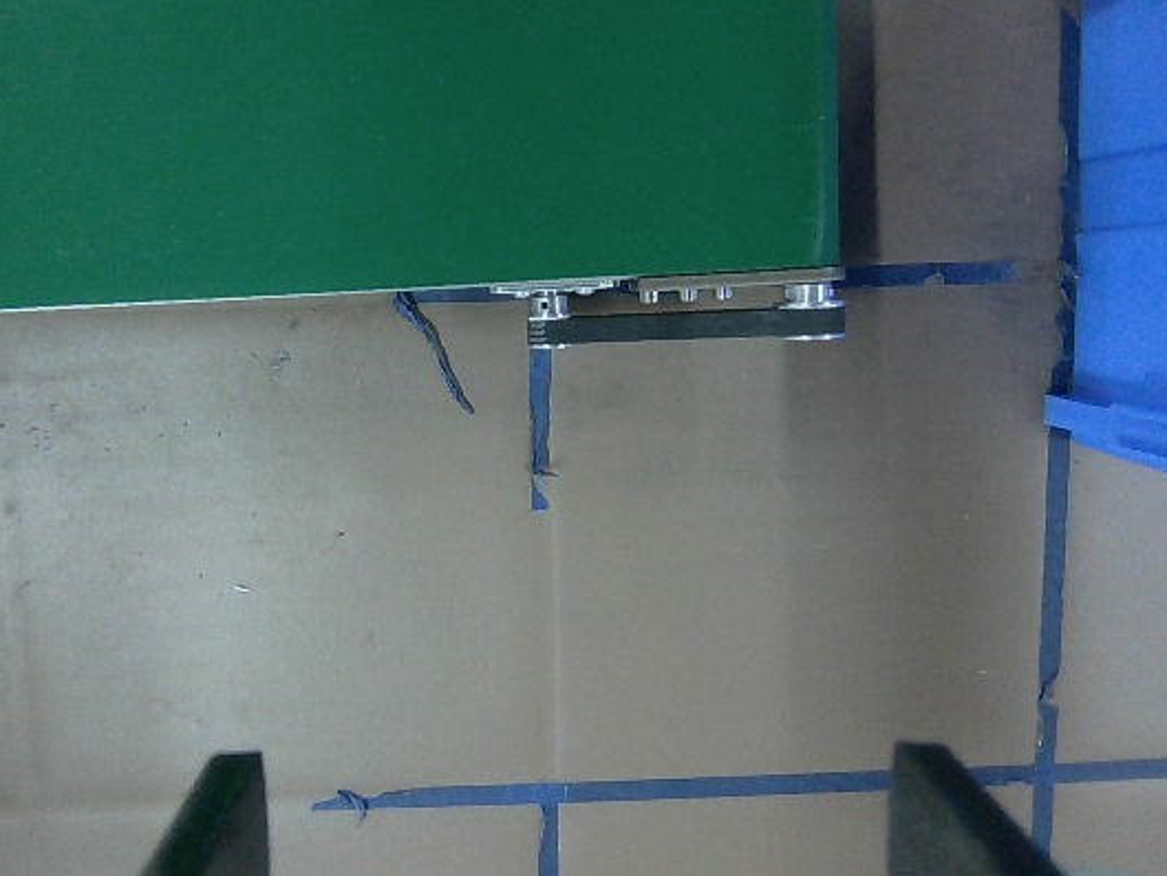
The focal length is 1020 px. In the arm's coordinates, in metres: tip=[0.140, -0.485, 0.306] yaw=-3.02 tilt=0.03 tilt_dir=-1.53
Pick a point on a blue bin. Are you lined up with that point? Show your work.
Blue bin: at (1132, 402)
Where the gripper would land: (524, 489)
Offset right in the image ≈ 0.245 m
Offset up in the image ≈ 0.041 m
Image right, in the arm's axes = (cos(yaw), sin(yaw)) = (cos(-3.02), sin(-3.02)) = (-0.993, -0.121)
Image up, in the arm's axes = (-sin(yaw), cos(yaw)) = (0.121, -0.993)
Move = offset right * image right + offset up * image up = 0.245 * (-0.993, -0.121) + 0.041 * (0.121, -0.993) = (-0.238, -0.070) m
Target = tip + move = (0.140, -0.485) + (-0.238, -0.070) = (-0.098, -0.555) m
Distance to move = sqrt((-0.238)^2 + (-0.070)^2) = 0.248 m
Lined up (within 0.02 m)? 0.248 >= 0.02, so no
